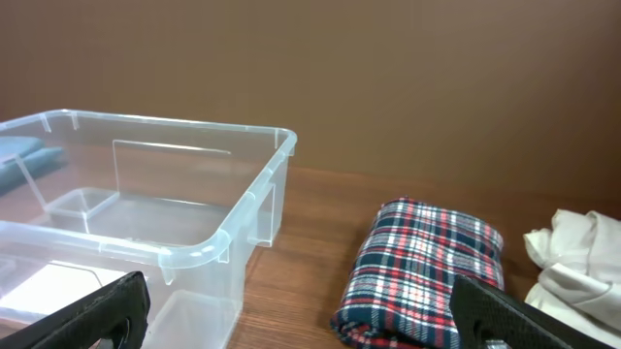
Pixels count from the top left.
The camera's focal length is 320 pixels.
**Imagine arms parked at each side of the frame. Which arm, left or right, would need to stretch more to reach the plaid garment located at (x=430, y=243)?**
left

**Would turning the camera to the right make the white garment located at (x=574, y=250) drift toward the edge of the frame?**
no

